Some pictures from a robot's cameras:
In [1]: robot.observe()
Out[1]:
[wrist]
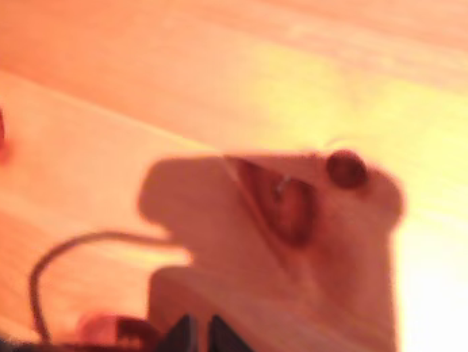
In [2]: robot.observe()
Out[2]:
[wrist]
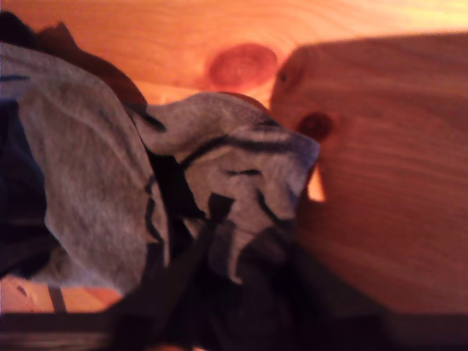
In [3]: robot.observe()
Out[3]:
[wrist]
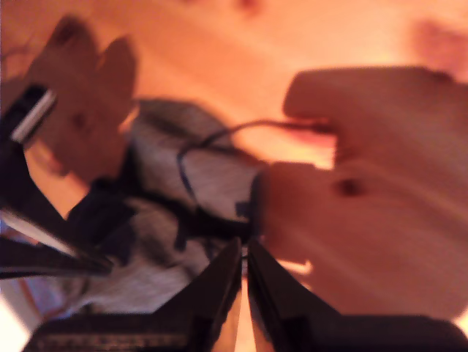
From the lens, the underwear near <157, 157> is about ten inches away.
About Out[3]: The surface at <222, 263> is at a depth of four inches.
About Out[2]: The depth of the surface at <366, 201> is five inches.
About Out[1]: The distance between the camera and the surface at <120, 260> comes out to nine inches.
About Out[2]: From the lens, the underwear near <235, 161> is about five inches away.
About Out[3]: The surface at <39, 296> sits fourteen inches from the camera.
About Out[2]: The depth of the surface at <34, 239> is eight inches.
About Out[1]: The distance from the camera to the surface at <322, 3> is ten inches.
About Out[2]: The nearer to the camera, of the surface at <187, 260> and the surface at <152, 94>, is the surface at <187, 260>.
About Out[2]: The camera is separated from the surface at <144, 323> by three inches.
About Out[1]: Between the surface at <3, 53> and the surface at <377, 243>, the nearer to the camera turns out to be the surface at <377, 243>.
